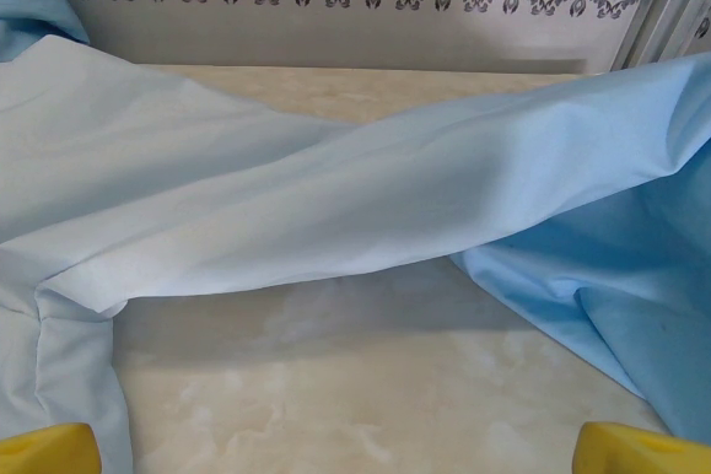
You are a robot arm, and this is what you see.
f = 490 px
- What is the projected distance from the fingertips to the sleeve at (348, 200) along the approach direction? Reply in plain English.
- Along the gripper's pointing direction, the sleeve at (348, 200) lies ahead of the fingertips by 0.084 m.
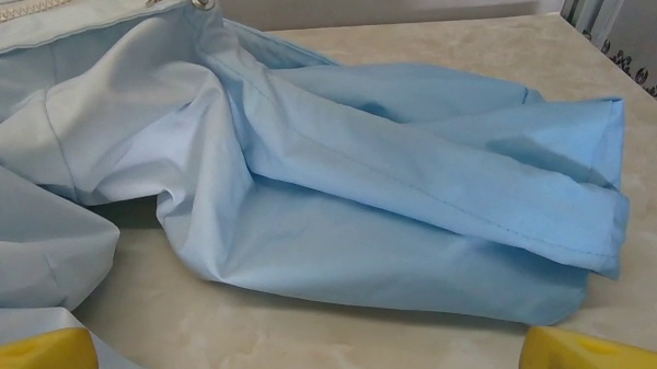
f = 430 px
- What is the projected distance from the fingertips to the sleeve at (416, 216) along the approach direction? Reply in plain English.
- Along the gripper's pointing direction, the sleeve at (416, 216) lies ahead of the fingertips by 0.090 m.
